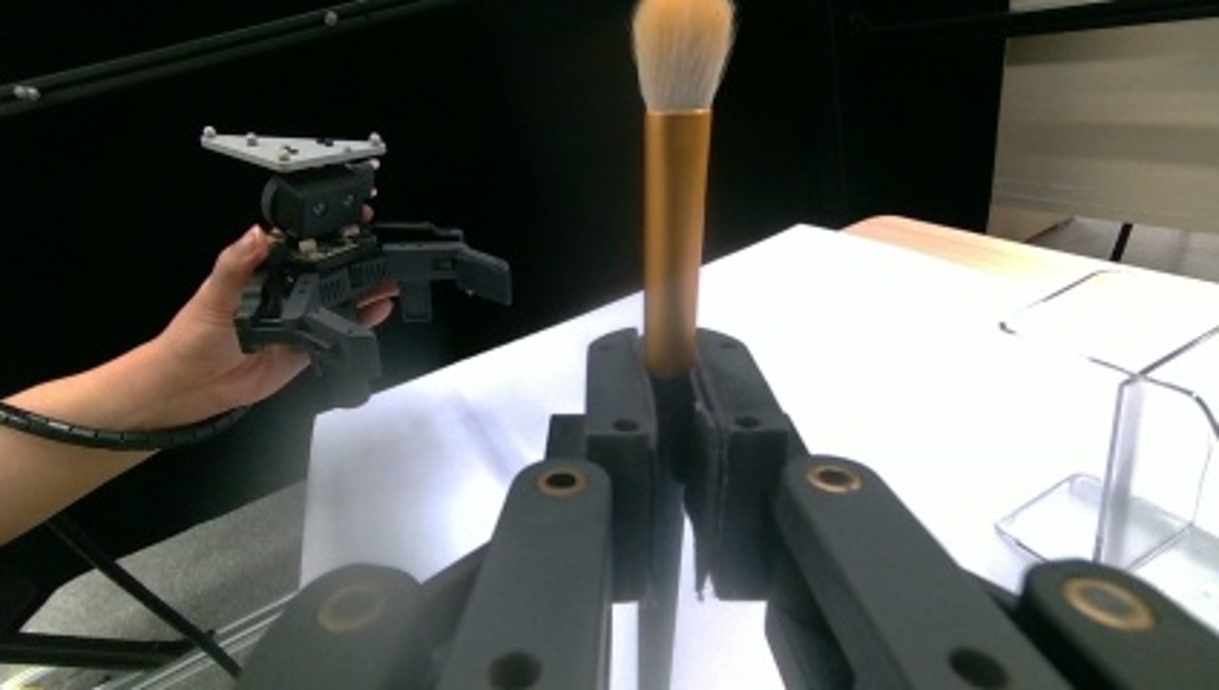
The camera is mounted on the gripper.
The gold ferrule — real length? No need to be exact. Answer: Probably 4 cm.
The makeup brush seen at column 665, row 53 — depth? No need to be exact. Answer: Looks like 8 cm.
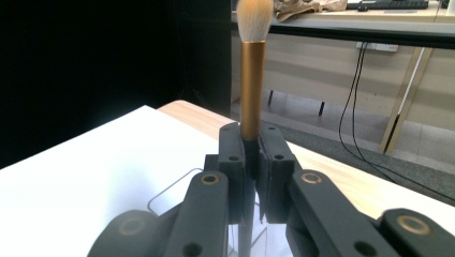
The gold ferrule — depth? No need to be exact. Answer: Looks like 8 cm.
